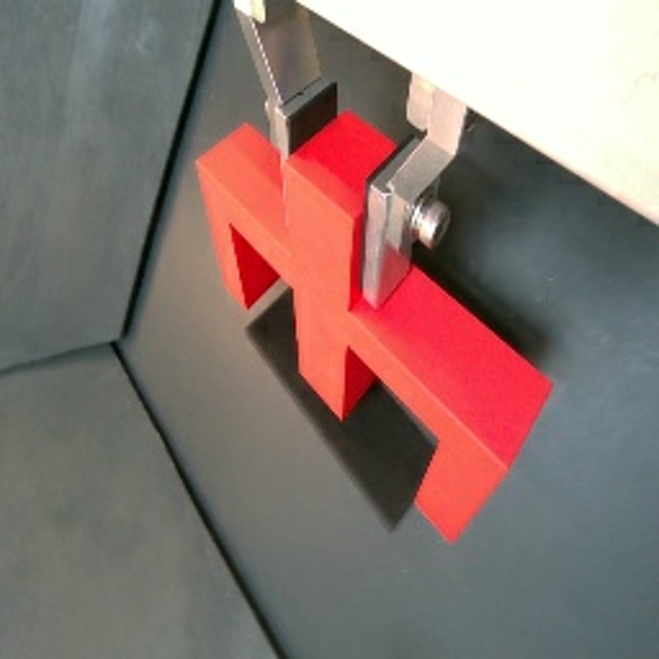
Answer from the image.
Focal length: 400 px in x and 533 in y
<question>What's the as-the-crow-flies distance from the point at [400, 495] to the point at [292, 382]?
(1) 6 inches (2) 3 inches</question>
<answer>2</answer>
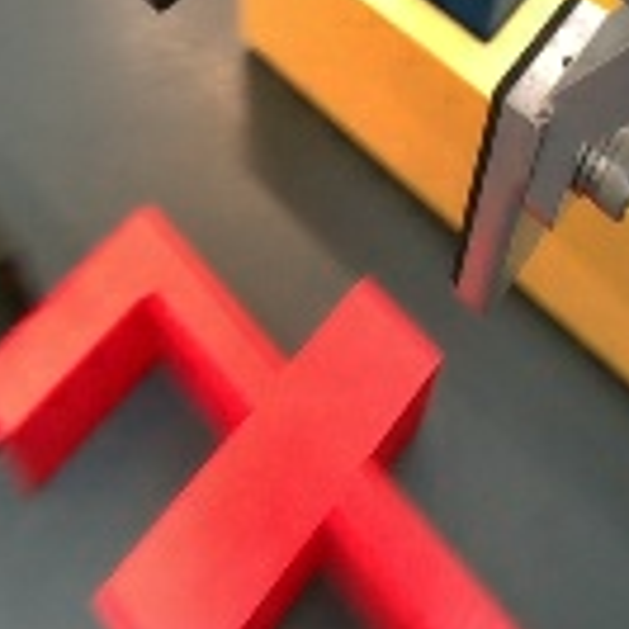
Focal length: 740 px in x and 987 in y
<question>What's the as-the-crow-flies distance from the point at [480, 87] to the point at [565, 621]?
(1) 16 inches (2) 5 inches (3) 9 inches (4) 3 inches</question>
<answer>2</answer>
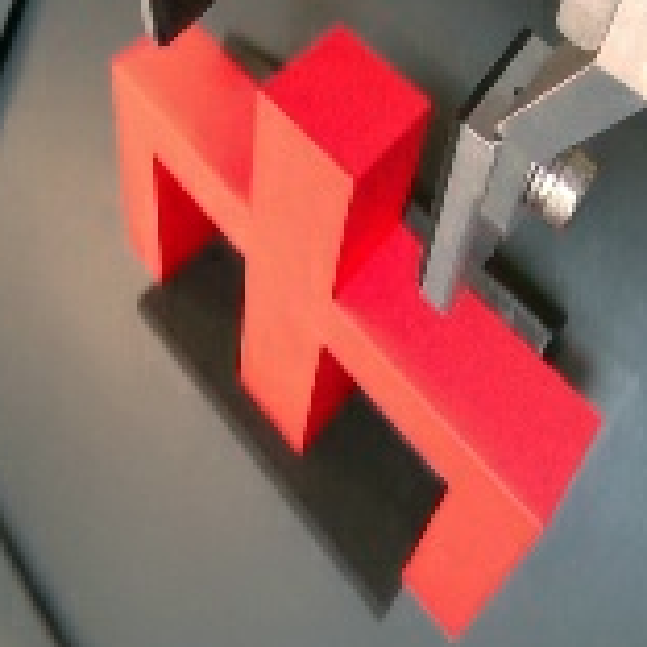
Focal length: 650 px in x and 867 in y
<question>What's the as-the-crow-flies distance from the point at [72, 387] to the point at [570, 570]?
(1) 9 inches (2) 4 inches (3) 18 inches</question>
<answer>1</answer>
